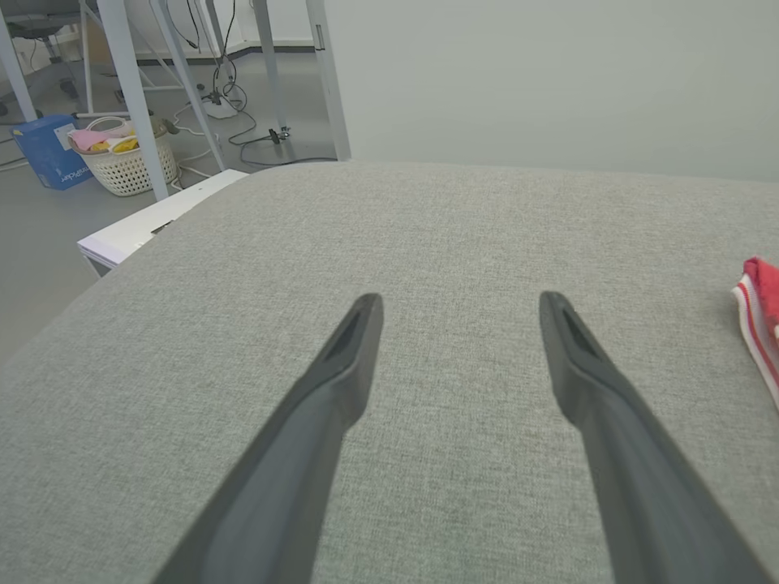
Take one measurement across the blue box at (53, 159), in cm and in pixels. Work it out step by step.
Physical span ≈ 22.5 cm
Edges: (40, 118), (63, 189)
Span in pixels = sqrt((63 - 40)^2 + (189 - 118)^2) = 75 px
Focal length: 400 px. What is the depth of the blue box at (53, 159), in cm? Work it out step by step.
Depth = focal length * physical span / span in pixels = 400 * 22.5 / 75 = 120.0 cm
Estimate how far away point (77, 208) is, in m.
1.22
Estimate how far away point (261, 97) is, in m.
1.97
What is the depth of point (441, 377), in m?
0.20
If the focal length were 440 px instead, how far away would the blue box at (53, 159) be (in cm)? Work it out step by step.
Depth = focal length * physical span / span in pixels = 440 * 22.5 / 75 = 132.0 cm
